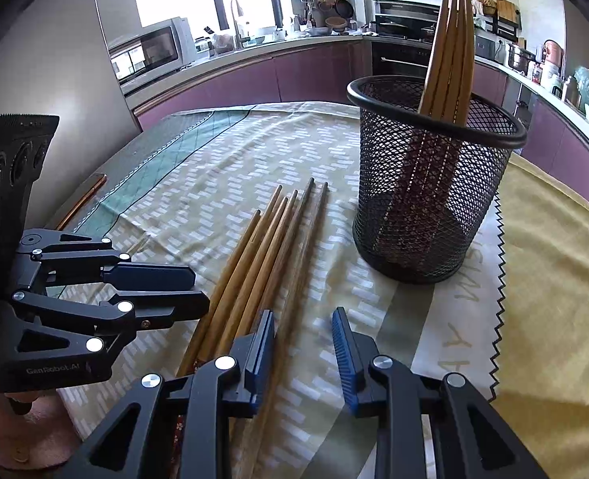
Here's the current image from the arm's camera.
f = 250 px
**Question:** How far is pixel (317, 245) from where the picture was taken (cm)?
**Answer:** It's 16.3cm away.

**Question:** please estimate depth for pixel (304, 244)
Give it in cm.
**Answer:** It's roughly 16.3cm from the lens.

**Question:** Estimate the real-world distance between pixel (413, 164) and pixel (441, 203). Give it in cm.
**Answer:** 2.2cm or so.

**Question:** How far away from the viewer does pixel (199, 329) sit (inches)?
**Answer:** Estimated at 5.1in.

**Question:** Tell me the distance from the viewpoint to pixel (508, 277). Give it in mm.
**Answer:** Approximately 122mm.

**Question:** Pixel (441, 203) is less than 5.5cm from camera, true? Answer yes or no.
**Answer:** no

